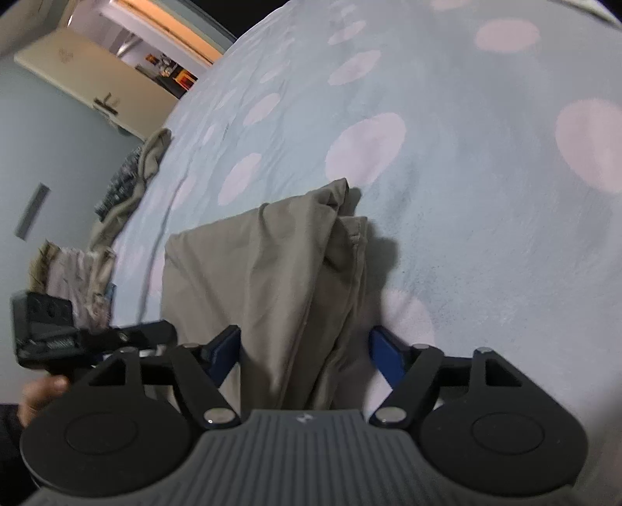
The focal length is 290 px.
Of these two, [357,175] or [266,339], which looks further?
[357,175]

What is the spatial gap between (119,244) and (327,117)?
695mm

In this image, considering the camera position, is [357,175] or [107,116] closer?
[357,175]

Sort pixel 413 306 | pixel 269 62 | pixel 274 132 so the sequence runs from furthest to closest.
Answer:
pixel 269 62 → pixel 274 132 → pixel 413 306

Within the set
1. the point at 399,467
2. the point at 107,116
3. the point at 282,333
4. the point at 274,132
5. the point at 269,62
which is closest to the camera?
the point at 399,467

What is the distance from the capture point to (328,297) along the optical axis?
0.12m

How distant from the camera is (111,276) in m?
0.61

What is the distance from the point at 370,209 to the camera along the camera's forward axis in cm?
17.5

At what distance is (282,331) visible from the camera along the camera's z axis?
114mm

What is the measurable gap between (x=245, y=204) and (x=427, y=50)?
237 millimetres

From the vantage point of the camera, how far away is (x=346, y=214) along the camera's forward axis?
0.610 ft

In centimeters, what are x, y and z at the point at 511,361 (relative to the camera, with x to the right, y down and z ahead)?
(8.4, 4.2, 9.3)

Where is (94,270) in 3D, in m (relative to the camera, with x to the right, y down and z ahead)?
(-0.543, 0.028, 0.596)

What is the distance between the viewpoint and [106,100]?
1.66 metres

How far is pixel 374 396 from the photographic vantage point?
0.408ft

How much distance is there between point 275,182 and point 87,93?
246.1 cm

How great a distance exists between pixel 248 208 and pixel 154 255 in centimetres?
23.9

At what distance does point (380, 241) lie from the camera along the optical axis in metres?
0.16

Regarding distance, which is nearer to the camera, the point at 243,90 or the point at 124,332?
the point at 124,332

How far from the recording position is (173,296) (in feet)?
0.64

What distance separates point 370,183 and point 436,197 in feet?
0.16

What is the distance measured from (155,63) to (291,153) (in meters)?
4.52

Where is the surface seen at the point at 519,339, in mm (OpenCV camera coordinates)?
(88, 33, 93)
